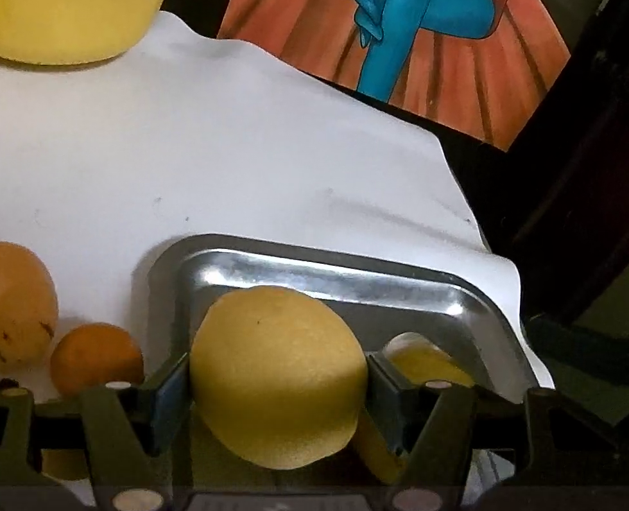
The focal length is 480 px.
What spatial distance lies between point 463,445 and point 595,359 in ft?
0.426

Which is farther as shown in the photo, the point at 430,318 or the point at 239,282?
the point at 430,318

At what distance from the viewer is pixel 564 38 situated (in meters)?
0.709

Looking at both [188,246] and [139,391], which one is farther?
[188,246]

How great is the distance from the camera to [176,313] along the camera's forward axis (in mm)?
188

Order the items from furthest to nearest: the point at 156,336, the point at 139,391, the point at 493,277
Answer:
1. the point at 493,277
2. the point at 156,336
3. the point at 139,391

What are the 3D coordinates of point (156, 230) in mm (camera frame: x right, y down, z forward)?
(-79, -13, 230)

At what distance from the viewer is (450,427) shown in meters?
0.084

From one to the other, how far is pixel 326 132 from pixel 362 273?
18.0 cm

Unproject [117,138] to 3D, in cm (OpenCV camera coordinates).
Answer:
(-12.1, -7.2, 27.0)

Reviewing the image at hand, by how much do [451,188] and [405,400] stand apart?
337 mm

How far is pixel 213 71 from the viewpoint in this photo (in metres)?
0.387

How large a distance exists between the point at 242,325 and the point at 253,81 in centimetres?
32.4

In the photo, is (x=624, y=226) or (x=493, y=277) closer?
(x=493, y=277)

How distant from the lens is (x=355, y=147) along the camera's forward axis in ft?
1.277

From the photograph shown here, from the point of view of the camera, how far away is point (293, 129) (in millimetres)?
368

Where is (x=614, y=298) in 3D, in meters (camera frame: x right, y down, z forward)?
(0.521, 0.076, 0.705)

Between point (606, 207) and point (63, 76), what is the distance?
33.59 inches

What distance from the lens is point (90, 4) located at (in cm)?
25.0

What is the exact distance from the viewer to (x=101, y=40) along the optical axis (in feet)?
0.939

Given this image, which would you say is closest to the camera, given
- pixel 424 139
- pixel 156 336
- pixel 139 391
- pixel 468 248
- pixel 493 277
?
pixel 139 391

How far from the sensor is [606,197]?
0.756m

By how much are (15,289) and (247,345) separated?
3.07 inches
